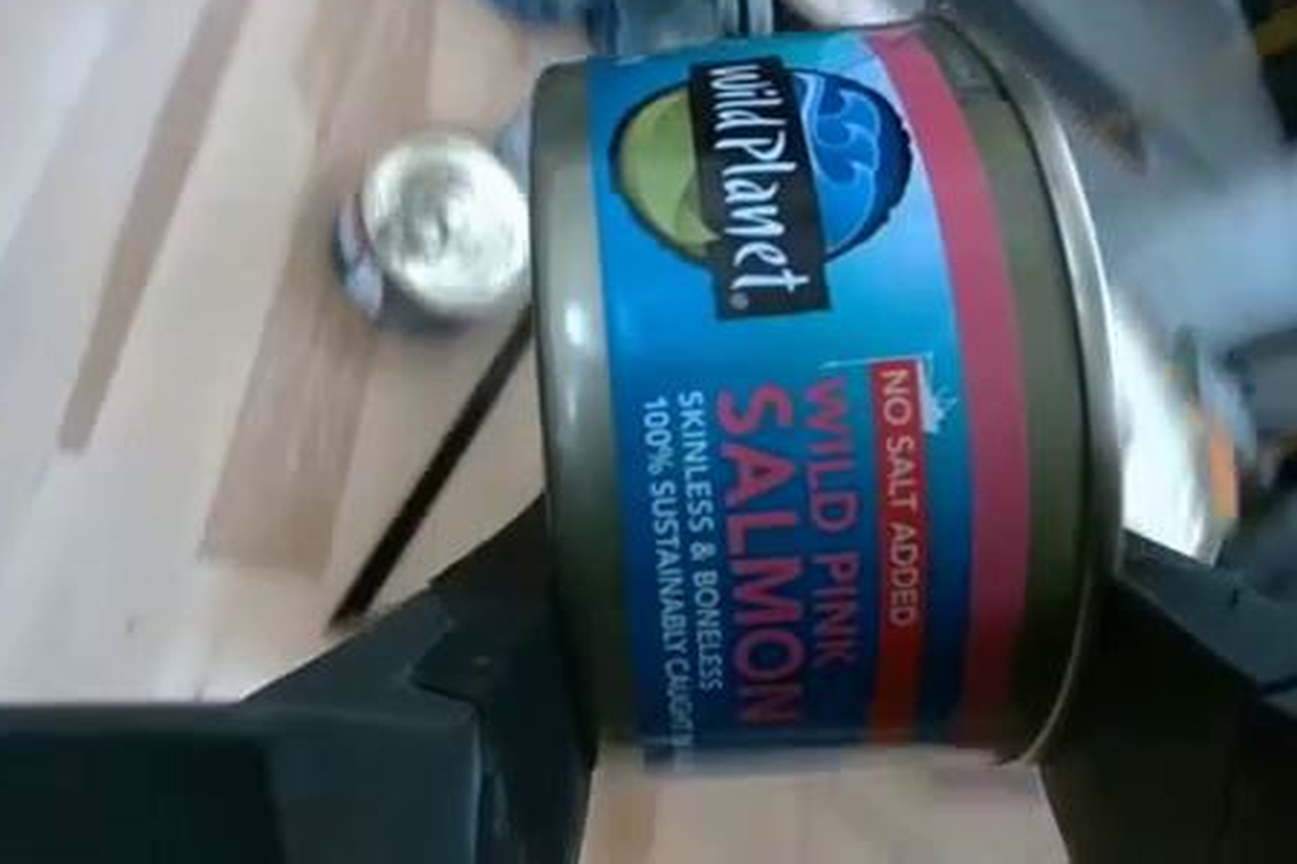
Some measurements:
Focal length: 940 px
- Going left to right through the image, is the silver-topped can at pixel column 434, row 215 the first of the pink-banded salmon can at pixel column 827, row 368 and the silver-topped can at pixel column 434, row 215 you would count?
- Yes.
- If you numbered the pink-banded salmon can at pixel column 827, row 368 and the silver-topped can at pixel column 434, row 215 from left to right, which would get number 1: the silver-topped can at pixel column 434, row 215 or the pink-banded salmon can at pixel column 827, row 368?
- The silver-topped can.
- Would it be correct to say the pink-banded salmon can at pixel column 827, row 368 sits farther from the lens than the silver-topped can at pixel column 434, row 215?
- No.
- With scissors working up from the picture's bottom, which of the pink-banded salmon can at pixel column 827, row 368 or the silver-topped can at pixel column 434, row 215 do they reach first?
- The pink-banded salmon can.
